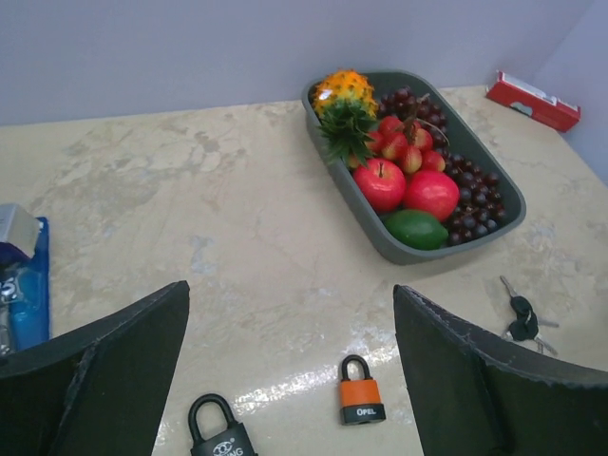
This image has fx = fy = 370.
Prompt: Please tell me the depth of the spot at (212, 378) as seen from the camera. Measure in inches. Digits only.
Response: 15.4

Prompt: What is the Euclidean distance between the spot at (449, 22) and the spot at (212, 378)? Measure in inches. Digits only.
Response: 26.4

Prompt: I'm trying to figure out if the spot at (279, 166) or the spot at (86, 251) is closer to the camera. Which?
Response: spot at (86, 251)

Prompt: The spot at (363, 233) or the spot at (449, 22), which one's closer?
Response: spot at (363, 233)

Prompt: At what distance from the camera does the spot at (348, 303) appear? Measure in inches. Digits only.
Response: 18.5

